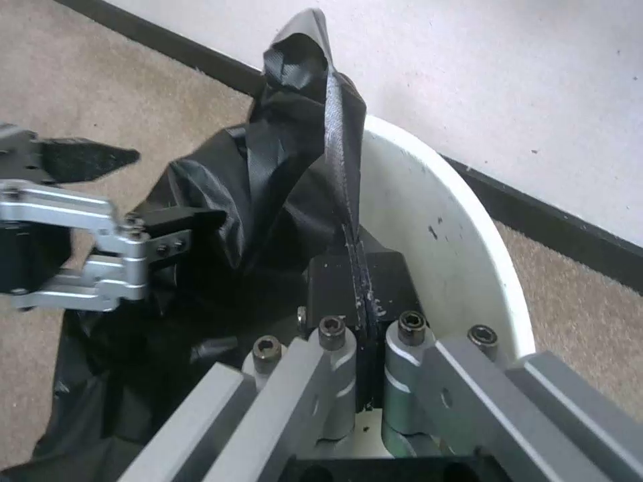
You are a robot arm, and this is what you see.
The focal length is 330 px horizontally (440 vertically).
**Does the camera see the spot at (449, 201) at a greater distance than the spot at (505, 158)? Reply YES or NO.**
NO

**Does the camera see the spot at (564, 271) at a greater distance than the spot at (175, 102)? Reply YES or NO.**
NO

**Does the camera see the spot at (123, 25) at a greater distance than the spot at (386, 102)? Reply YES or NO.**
YES

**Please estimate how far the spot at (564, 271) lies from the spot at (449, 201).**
0.389 m

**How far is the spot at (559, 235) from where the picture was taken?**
0.476 m

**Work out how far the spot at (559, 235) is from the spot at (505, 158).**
0.127 m

